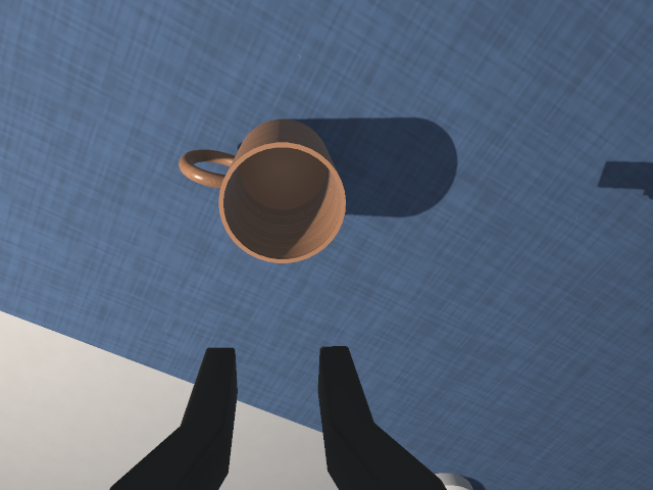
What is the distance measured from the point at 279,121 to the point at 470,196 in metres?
0.191

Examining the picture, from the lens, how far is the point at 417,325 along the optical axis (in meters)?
0.451

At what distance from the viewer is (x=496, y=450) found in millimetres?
543

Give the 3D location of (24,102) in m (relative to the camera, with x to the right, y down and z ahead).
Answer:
(-0.251, -0.119, 0.321)

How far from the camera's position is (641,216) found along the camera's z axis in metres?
0.420

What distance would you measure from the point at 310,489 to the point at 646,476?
131.6 cm

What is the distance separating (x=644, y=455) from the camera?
1.863 feet

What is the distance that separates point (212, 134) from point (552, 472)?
1.962ft

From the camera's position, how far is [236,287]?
41.1 centimetres

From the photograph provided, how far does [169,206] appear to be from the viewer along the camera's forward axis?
370mm

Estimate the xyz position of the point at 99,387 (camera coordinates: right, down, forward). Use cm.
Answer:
(-76.9, 48.1, 132.4)

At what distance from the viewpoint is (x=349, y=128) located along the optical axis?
1.172ft

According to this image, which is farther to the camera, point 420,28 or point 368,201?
point 368,201

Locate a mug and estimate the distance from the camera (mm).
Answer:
(275, 191), 370 mm

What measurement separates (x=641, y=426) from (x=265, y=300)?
1.619 ft

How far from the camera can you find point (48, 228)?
36.6cm

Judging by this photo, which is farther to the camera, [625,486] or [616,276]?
[625,486]

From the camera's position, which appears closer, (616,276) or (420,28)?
(420,28)
